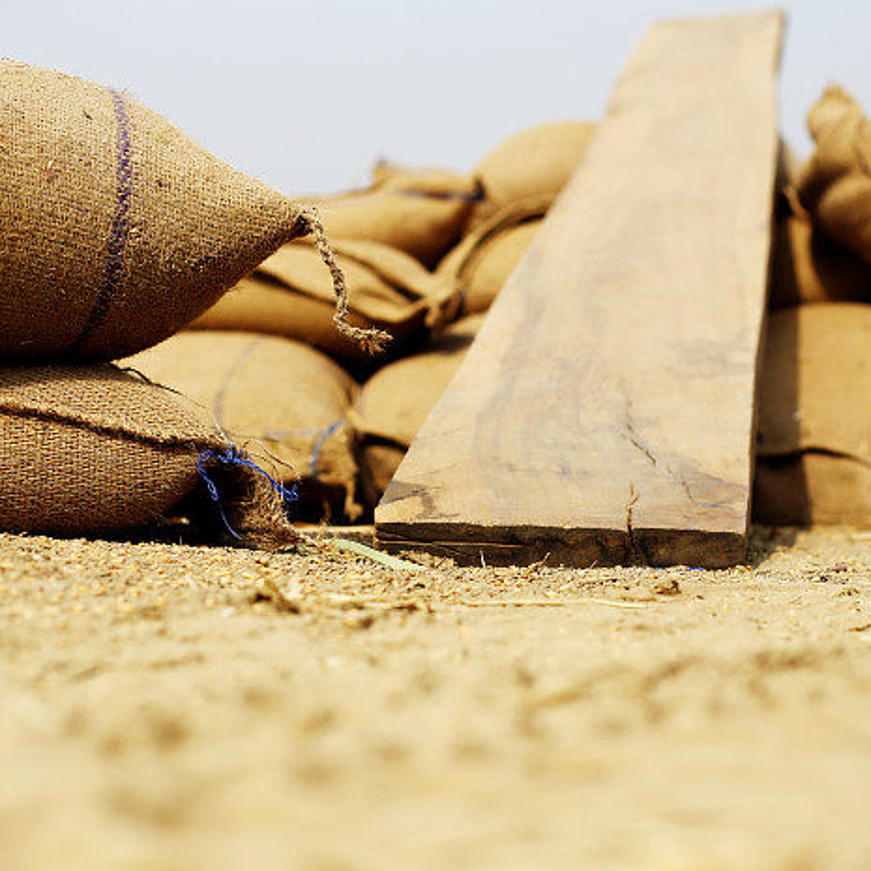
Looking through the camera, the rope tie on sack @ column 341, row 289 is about one hundred forty-eight centimetres away.
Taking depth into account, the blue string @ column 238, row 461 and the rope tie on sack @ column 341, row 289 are nineteen centimetres apart.
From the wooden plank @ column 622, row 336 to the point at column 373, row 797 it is ninety-six centimetres.
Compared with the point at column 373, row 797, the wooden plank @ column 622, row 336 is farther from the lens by eighty-nine centimetres.
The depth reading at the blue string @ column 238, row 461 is one hundred forty-five centimetres.
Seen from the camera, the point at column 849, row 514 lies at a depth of one hundred ninety-two centimetres.
